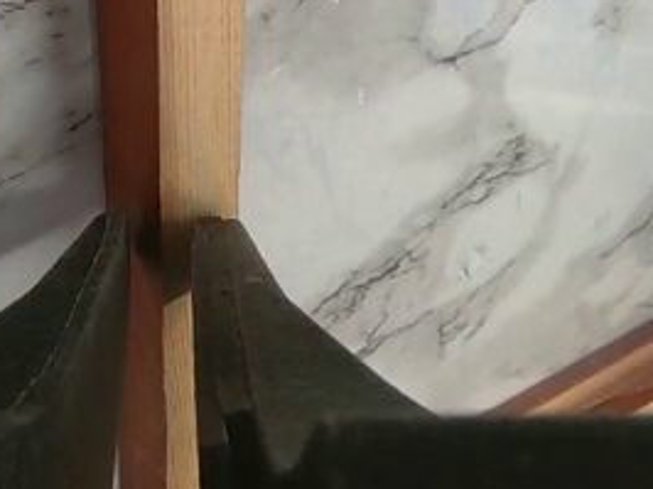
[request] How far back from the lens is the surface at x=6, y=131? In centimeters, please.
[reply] 14.1cm from the camera.
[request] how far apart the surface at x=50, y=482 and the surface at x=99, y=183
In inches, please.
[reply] About 3.5in apart.
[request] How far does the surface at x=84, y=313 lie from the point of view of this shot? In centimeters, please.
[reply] Somewhere near 10.2cm.
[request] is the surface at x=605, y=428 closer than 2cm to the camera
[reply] No.
